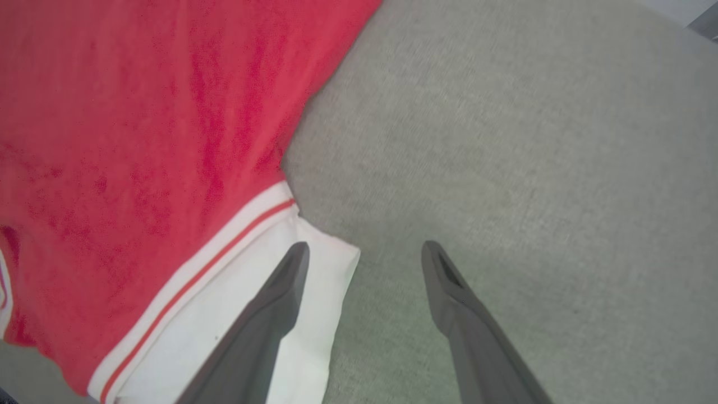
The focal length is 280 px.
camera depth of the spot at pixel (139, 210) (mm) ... 161
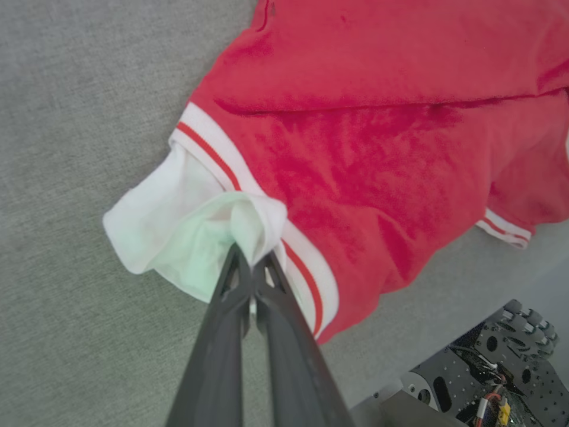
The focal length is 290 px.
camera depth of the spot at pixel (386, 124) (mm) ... 185
